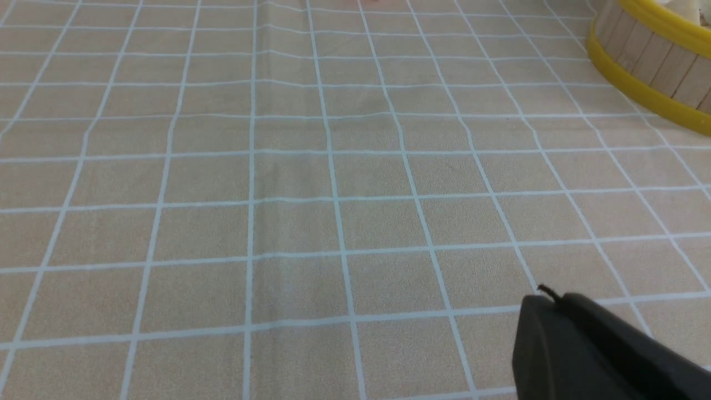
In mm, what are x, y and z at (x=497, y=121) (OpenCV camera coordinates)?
(100, -60, 358)

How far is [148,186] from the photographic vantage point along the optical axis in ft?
0.926

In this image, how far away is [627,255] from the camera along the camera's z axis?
0.918ft

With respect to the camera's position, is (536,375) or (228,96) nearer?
(536,375)

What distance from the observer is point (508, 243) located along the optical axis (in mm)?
278

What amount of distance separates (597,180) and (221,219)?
0.234m

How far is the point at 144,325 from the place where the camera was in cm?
22.4

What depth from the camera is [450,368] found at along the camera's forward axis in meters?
0.224

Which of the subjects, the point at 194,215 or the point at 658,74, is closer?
the point at 194,215

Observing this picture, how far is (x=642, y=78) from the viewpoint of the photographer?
38.6 centimetres

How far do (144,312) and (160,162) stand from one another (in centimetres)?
10.2

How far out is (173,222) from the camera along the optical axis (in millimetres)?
266

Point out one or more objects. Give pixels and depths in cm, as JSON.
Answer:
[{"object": "steamer wall", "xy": [656, 61], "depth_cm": 37.2}]

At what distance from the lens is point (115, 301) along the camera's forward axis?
23.1cm

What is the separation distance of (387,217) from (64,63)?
0.853 ft

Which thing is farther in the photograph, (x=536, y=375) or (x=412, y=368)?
(x=412, y=368)

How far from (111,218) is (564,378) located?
244mm

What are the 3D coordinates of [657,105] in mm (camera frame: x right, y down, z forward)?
(227, -77, 382)
